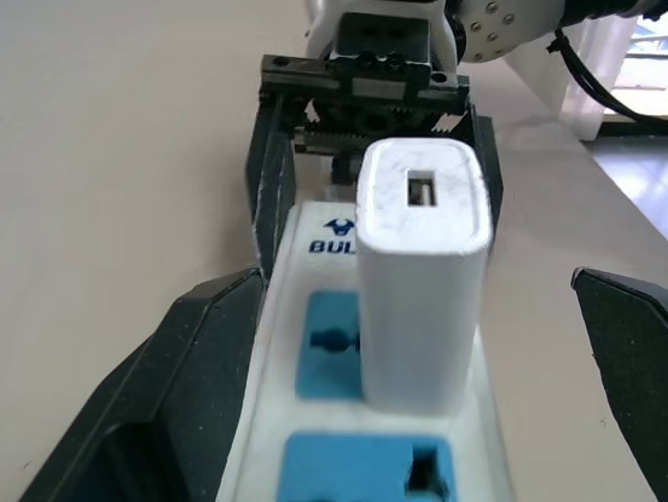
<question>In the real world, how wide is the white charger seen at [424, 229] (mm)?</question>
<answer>That'd be about 23 mm.</answer>
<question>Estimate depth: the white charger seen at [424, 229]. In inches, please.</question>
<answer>Roughly 3.4 in from the viewpoint.</answer>
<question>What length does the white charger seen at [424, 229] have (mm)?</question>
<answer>About 62 mm, I think.</answer>
